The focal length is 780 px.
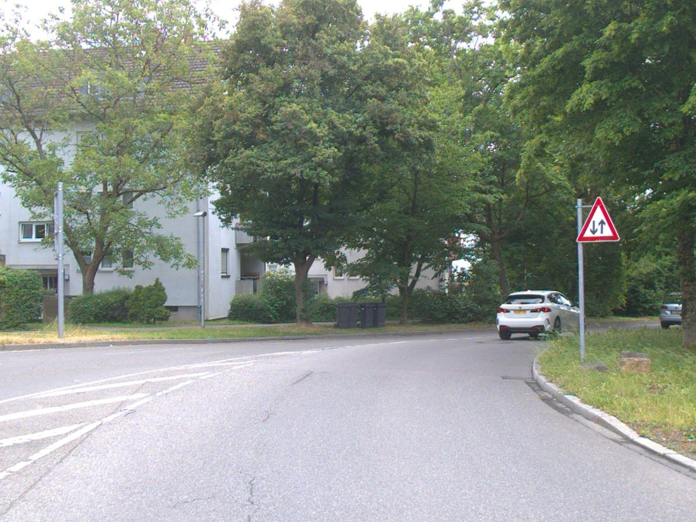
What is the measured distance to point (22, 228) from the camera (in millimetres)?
39211

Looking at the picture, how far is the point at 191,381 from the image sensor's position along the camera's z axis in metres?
10.9

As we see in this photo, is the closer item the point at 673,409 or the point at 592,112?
the point at 673,409

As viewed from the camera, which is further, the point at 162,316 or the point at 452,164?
the point at 162,316

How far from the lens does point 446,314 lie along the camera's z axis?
32729 millimetres

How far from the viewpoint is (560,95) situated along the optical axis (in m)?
15.7

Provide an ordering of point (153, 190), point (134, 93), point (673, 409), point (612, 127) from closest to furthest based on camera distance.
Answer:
1. point (673, 409)
2. point (612, 127)
3. point (134, 93)
4. point (153, 190)

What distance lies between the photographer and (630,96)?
14754 mm

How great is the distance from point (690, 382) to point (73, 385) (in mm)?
8302

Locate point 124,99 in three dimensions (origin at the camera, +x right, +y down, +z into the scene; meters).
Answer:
(-8.42, -5.81, 29.26)

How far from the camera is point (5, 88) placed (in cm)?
3482

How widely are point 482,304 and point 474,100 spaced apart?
866 centimetres

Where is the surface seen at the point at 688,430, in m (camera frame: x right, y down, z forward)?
(3.39, 1.62, 7.89)

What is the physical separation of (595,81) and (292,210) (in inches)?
480

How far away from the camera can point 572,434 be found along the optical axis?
7933mm

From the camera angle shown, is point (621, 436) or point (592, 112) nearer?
point (621, 436)

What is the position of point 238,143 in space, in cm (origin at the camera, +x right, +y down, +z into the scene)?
(-320, -328, 2282)

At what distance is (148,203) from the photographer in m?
38.0

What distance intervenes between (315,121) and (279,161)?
68.6 inches

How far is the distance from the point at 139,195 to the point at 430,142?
1381cm

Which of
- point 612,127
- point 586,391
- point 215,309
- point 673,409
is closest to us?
point 673,409

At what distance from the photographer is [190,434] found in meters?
7.41

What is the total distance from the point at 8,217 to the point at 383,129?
2233 centimetres
